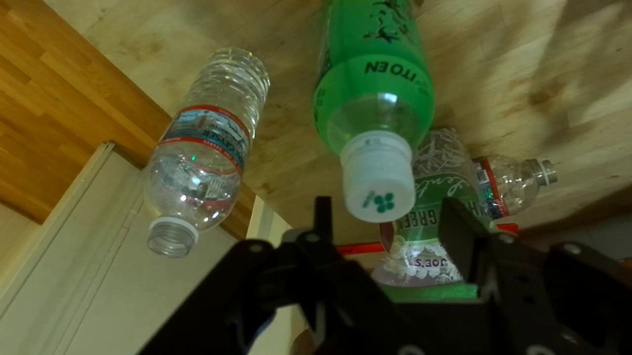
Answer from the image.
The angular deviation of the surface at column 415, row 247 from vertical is 20°.
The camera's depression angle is 44°.
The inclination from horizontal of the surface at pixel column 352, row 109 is 57°.
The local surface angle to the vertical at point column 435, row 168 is 6°.
